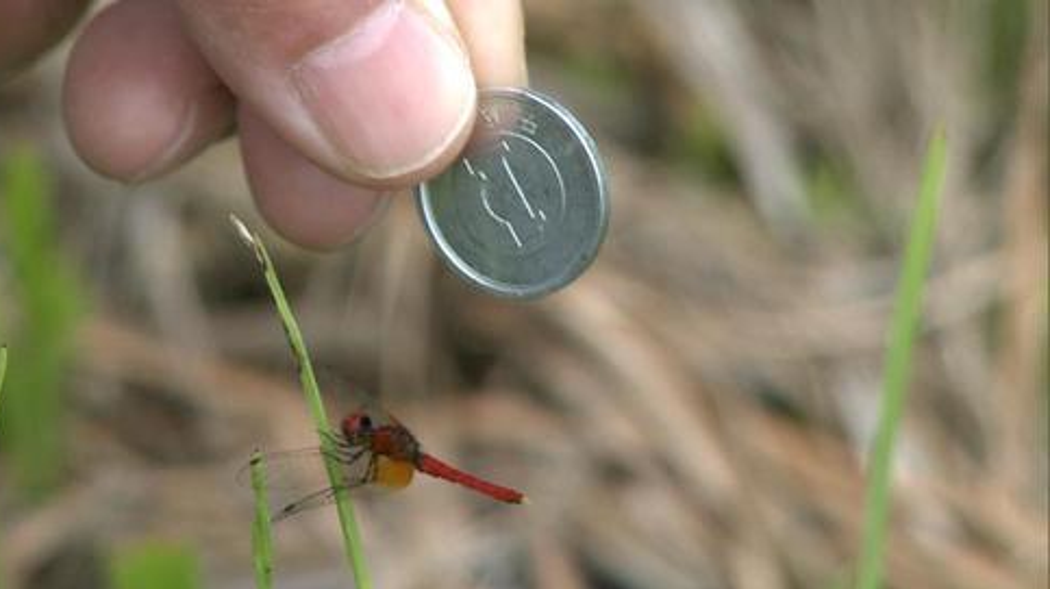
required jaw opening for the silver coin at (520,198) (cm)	2
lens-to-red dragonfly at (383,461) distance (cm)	28
